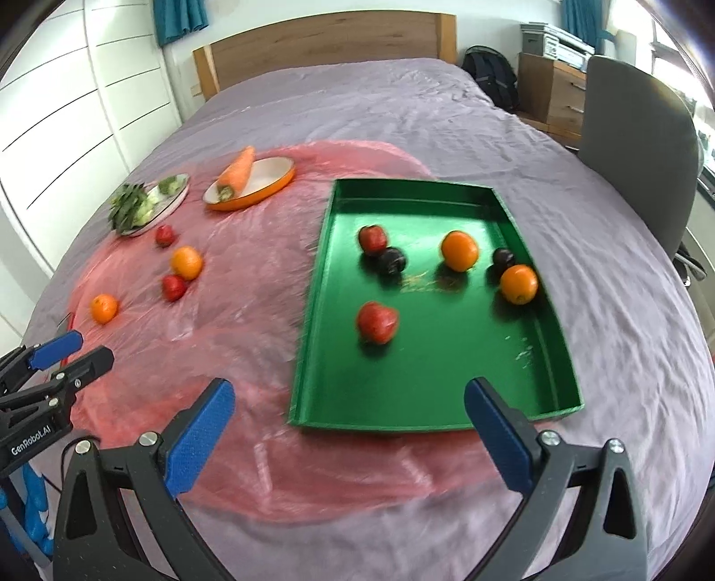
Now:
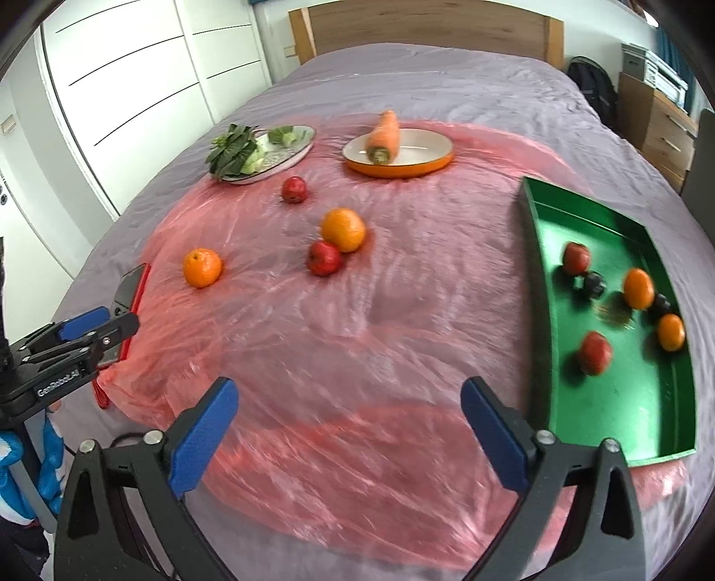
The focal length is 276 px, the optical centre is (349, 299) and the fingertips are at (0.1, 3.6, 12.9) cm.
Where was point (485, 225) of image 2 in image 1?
[292, 233]
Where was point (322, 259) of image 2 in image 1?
[169, 289]
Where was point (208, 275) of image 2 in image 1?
[106, 313]
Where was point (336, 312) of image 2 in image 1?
[174, 324]
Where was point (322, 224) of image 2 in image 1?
[171, 262]
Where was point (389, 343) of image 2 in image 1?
[202, 340]
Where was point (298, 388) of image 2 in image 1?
[149, 380]
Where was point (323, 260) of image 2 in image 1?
[170, 289]
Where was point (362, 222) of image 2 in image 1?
[198, 254]
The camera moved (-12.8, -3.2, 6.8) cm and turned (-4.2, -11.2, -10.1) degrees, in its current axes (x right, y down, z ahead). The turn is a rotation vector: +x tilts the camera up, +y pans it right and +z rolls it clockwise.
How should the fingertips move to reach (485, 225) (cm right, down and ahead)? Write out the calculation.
In image 1: (292, 233)
Lens distortion: too large to triangulate
Estimated depth ≈ 25.0 cm
Right of the camera ≈ 13.9 cm
Down from the camera ≈ -7.6 cm
Offset = (right, down, depth) − fingertips = (13.9, -7.6, 25.0) − (0.1, 3.6, 12.9) = (13.8, -11.2, 12.1) cm
Is that point where the fingertips would close? no
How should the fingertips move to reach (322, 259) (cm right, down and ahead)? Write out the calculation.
In image 1: (169, 289)
Lens distortion: too large to triangulate
Estimated depth ≈ 24.6 cm
Right of the camera = (x − centre x) × depth / focal length = (322 − 349) × 24.6 / 276 = -2.4 cm
Down from the camera = (y − centre y) × depth / focal length = (259 − 299) × 24.6 / 276 = -3.6 cm
Offset = (right, down, depth) − fingertips = (-2.4, -3.6, 24.6) − (0.1, 3.6, 12.9) = (-2.5, -7.2, 11.7) cm
Is that point where the fingertips would close? no
